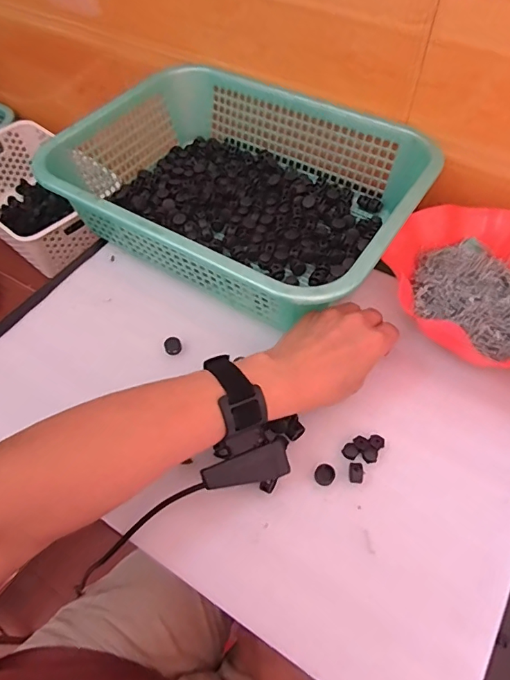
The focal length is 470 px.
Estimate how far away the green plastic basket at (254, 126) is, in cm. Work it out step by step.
Edge pixels: (58, 133), (357, 287)
Real span: about 39.4 cm
Span in pixels = sqrt((357 - 58)^2 + (287 - 133)^2) = 336 px
Distance from the camera = focal length * real span / span in pixels = 470 * 39.4 / 336 = 55.1 cm
